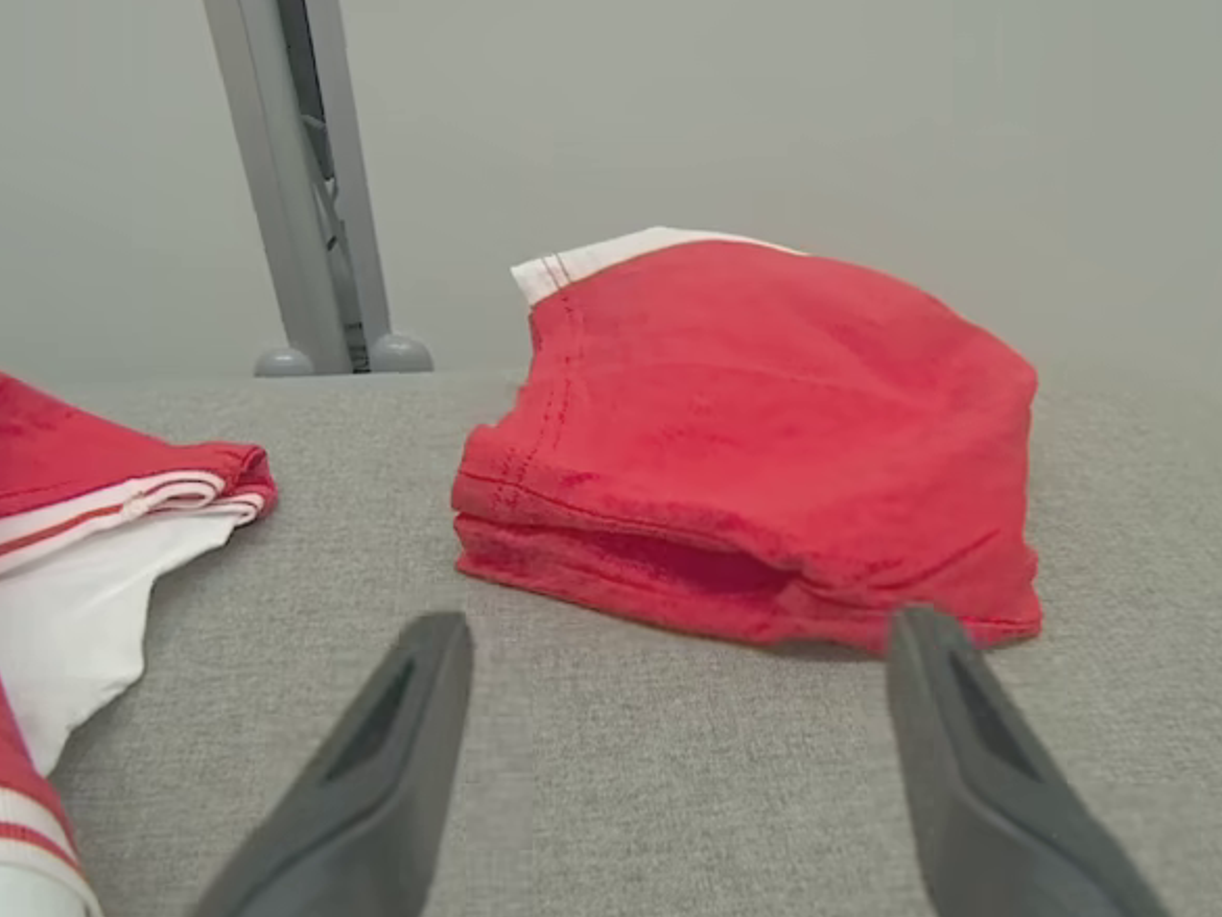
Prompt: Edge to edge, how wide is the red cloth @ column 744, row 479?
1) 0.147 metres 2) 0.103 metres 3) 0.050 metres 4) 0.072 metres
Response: 1)

